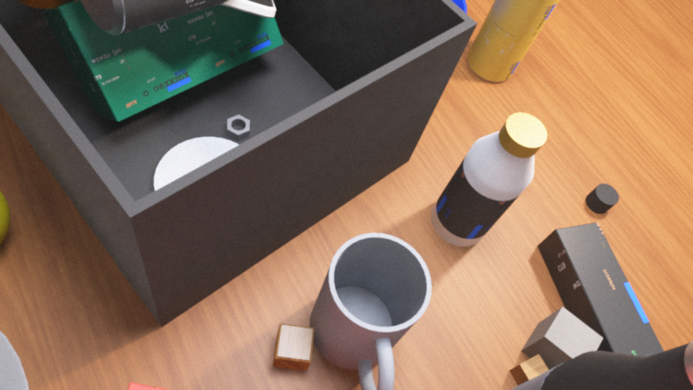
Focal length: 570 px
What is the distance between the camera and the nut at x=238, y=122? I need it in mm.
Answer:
511
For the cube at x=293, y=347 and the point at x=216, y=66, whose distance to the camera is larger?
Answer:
point at x=216, y=66
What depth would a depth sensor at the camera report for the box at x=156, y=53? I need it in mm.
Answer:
455
